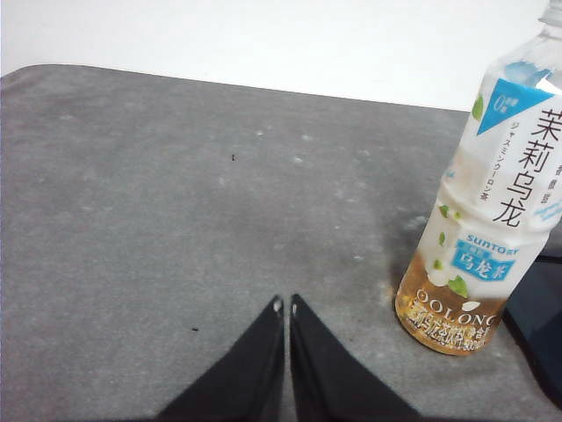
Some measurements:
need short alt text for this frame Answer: Bottled tea on a dark grey surface, seen from above a gripper.
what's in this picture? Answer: A labelled drink bottle stands at the right of a dark grey surface, with a dark object partly in view beside it and dark gripper fingers at the bottom edge.
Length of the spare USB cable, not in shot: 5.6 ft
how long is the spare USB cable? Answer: The spare USB cable is 5.6 ft long.
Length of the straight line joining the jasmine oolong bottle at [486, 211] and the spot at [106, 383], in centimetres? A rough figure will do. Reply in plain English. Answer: ~22 cm
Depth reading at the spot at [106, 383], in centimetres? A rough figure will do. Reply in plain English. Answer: It's roughly 22 cm from the lens.
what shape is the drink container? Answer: It's roughly cylindrical, narrowing towards the top.
